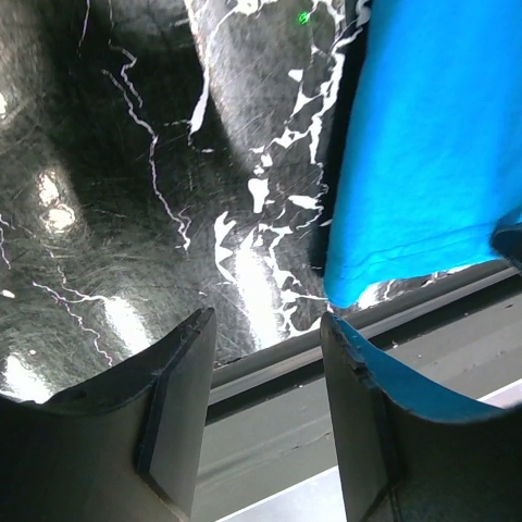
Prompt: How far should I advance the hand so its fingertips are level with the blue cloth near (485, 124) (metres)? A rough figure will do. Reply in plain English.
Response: In the gripper's forward direction, the gap from the tips to the blue cloth near (485, 124) measures 0.07 m.

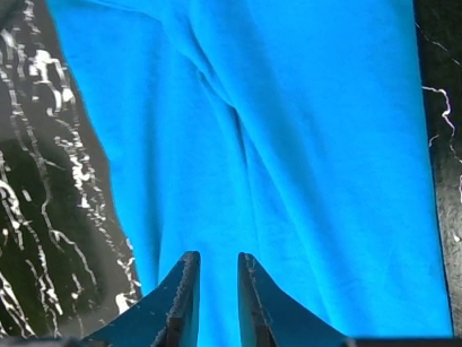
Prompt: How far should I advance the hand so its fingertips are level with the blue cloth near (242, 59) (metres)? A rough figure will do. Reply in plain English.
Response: In the gripper's forward direction, the gap from the tips to the blue cloth near (242, 59) measures 0.12 m.

